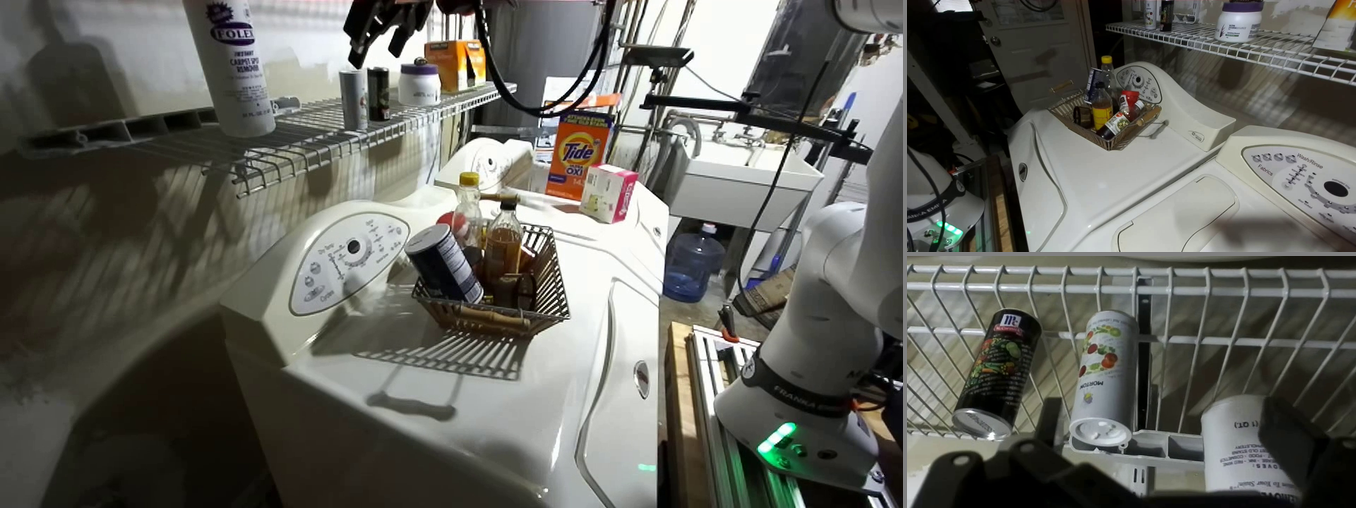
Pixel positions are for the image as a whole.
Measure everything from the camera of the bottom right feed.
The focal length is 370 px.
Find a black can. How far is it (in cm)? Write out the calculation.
Location: (998, 373)
Endpoints: (977, 437), (1019, 310)
Apparent size = √((1019 − 977)² + (437 − 310)²) = 134 px
Actual size ≈ 9.8 cm
Depth = focal length × actual size ÷ apparent size = 370 × 9.8 ÷ 134 = 27.1 cm
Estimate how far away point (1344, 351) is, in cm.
28.7
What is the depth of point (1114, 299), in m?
0.27
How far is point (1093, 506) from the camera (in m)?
0.08
